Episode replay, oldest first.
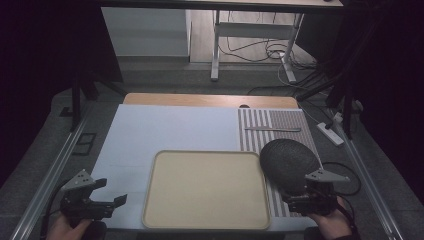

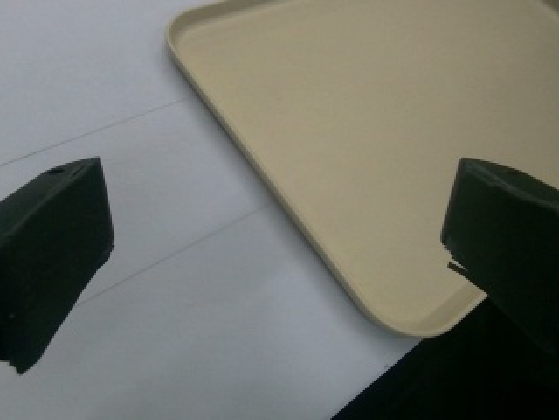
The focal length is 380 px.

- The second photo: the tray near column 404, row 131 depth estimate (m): 0.272
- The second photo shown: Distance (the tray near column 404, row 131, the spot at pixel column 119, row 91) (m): 0.194
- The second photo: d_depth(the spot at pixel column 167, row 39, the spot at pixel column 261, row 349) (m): 0.063
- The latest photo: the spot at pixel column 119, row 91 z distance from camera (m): 0.235
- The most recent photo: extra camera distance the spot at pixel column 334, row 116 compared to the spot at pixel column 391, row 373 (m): 0.069
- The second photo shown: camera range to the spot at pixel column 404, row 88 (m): 0.293
